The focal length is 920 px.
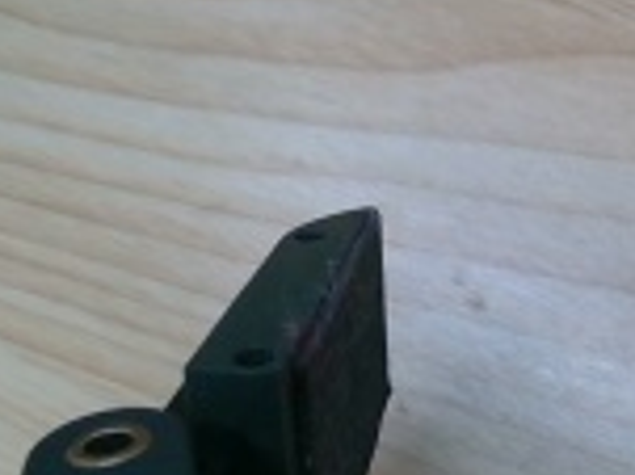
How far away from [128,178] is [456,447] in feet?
0.221

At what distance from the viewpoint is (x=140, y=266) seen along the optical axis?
0.140 metres

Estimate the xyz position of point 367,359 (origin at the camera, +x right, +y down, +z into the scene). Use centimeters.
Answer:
(0.5, 1.2, 9.2)

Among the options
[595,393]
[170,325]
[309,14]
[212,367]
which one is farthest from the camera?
[309,14]

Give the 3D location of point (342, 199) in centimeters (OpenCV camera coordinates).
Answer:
(0.4, -0.6, 13.8)

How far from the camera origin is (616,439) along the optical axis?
108 millimetres

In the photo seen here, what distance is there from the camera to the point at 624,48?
141 millimetres

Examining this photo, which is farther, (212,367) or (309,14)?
(309,14)

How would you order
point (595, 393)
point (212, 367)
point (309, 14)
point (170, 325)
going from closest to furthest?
1. point (212, 367)
2. point (595, 393)
3. point (170, 325)
4. point (309, 14)

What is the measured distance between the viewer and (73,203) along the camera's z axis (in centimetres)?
14.9

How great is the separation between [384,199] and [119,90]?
51 mm

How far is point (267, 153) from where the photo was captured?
14.6cm

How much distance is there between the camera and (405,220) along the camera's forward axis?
0.438 feet

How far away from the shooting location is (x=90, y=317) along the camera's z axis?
137mm

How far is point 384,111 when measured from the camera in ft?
0.475

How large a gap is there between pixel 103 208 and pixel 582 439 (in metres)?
0.079

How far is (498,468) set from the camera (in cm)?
11.0

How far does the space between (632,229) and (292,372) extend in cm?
7.0

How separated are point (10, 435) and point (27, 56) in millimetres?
68

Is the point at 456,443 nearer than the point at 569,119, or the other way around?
the point at 456,443

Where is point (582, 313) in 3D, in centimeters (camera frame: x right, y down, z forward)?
(3.5, 1.0, 11.9)

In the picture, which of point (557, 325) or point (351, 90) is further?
point (351, 90)

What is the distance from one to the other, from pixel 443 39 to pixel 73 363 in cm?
7.4
